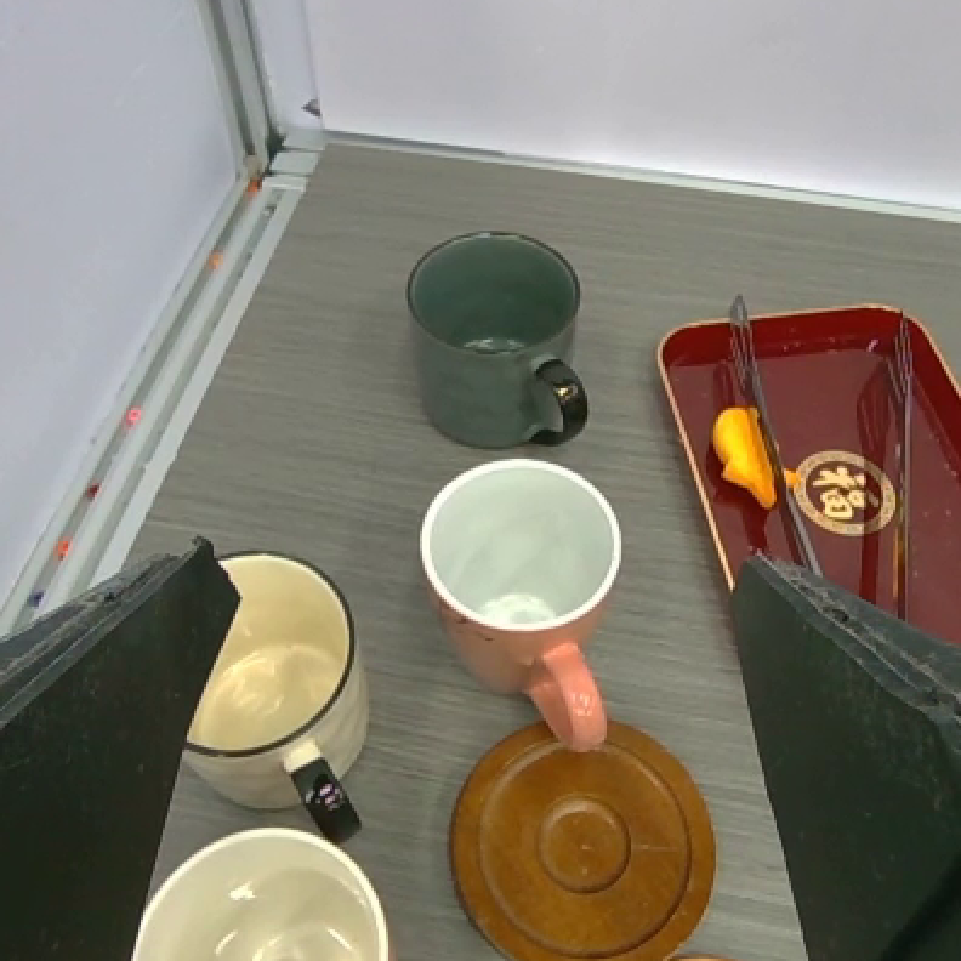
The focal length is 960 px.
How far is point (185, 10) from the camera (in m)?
0.614
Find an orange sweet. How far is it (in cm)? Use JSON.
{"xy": [751, 457], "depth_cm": 51.1}
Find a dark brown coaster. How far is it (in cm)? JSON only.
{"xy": [581, 853], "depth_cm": 39.6}
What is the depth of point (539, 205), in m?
0.662
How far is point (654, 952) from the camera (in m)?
0.373
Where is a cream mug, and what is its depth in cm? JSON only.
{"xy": [280, 683], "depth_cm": 44.2}
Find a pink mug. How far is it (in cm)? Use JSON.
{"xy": [520, 571], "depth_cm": 45.2}
